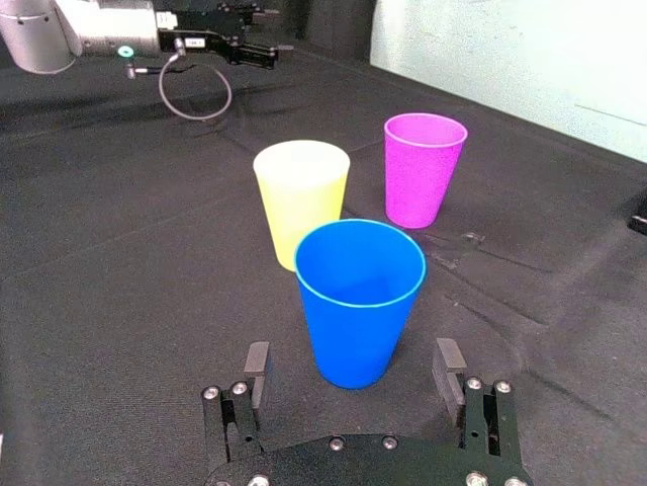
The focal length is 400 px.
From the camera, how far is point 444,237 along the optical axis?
33.7 cm

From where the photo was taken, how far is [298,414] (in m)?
0.217

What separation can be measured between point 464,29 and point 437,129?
654 millimetres

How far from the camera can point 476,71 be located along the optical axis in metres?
0.851

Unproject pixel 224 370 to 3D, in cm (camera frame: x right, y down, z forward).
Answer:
(-6.1, 7.2, 23.7)

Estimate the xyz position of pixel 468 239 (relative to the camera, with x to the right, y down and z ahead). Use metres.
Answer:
(0.119, -0.008, 0.336)

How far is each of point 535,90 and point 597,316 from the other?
64.3 cm

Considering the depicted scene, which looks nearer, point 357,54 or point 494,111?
point 494,111

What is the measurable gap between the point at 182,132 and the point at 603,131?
0.697 m

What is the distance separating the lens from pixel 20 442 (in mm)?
202

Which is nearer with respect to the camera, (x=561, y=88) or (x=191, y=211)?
(x=191, y=211)

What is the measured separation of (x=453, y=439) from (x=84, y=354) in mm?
221

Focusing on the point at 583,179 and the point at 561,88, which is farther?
the point at 561,88

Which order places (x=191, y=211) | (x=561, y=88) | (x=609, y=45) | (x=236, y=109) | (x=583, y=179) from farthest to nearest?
(x=561, y=88) > (x=609, y=45) > (x=236, y=109) > (x=583, y=179) > (x=191, y=211)

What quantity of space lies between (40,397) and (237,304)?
0.121 metres

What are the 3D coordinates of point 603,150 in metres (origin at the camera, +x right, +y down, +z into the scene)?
(0.326, -0.117, 0.467)

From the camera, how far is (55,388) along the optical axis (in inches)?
8.90

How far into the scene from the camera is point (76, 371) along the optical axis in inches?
9.23

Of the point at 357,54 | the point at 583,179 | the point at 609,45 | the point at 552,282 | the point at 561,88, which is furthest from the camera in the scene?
the point at 357,54

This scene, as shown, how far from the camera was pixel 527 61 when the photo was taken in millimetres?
756

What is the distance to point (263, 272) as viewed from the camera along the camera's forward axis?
30.2cm

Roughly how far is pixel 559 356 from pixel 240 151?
368 mm

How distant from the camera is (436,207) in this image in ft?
1.093
